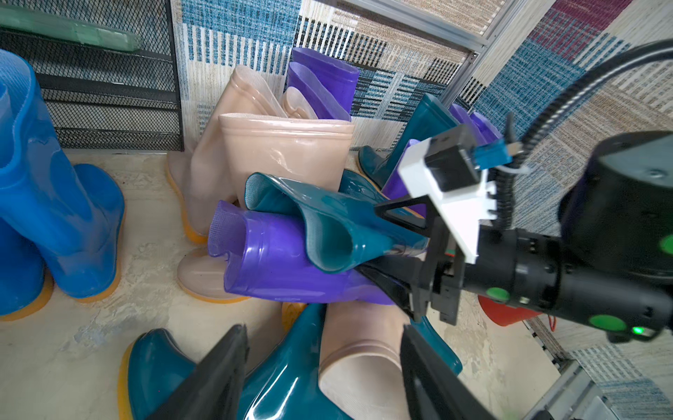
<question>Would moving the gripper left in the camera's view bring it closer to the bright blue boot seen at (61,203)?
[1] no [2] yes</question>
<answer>[2]</answer>
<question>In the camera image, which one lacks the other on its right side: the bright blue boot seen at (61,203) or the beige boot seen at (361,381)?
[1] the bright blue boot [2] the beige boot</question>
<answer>[2]</answer>
